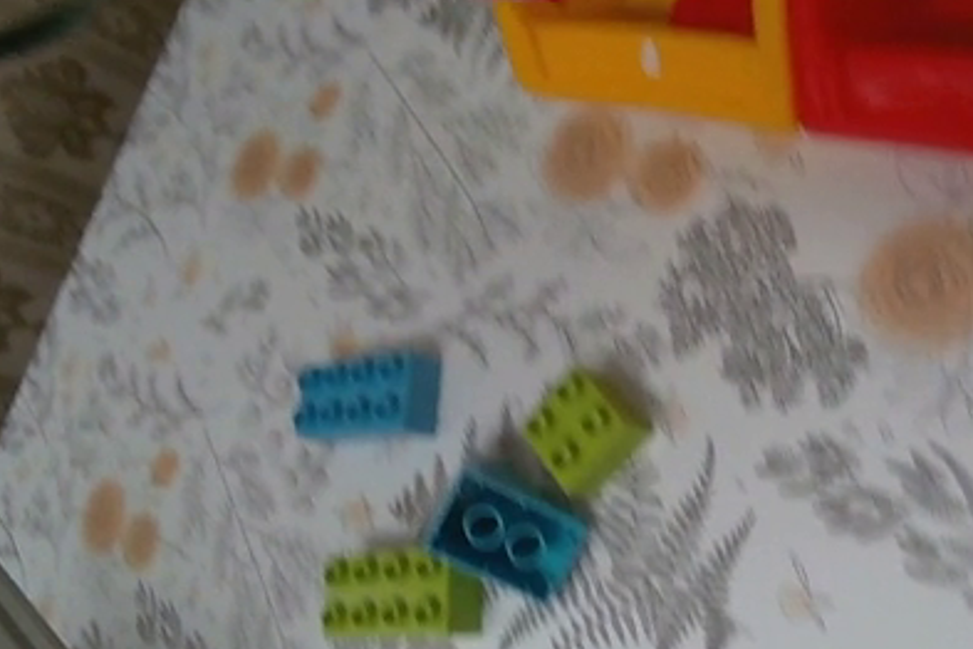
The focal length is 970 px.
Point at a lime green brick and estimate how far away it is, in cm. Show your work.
Pixel: (382, 593)
Edges: (403, 548), (403, 632)
Size in pixels = 632 − 548 = 84 px
Actual size ≈ 3.0 cm
Distance from the camera = focal length × actual size ÷ size in pixels = 970 × 3.0 ÷ 84 = 34.6 cm
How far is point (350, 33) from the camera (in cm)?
48.9
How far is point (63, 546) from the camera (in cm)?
52.8
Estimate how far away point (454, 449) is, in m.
0.382
